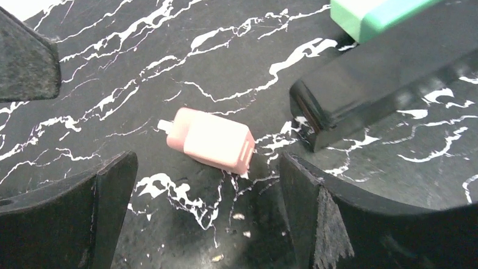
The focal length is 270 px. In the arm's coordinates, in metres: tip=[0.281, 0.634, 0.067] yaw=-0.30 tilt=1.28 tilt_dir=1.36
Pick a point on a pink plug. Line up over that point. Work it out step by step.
Pink plug: pixel (214, 139)
Spot straight below the gripper: (205, 156)
Gap right in the picture ~ 0.006 m
Gap up in the picture ~ 0.009 m
Picture right, in the arm's axes = (cos(yaw), sin(yaw)) = (cos(-0.30), sin(-0.30)) = (0.955, -0.296)
Picture up, in the arm's axes = (-sin(yaw), cos(yaw)) = (0.296, 0.955)
Move = gap right * picture right + gap up * picture up = 0.006 * (0.955, -0.296) + 0.009 * (0.296, 0.955) = (0.008, 0.007) m
Target = tip + move = (0.281, 0.634) + (0.008, 0.007) = (0.289, 0.641) m
Length of the move = sqrt(0.008**2 + 0.007**2) = 0.011 m
Lined up before the move (within 0.02 m)? 0.011 < 0.02, so yes
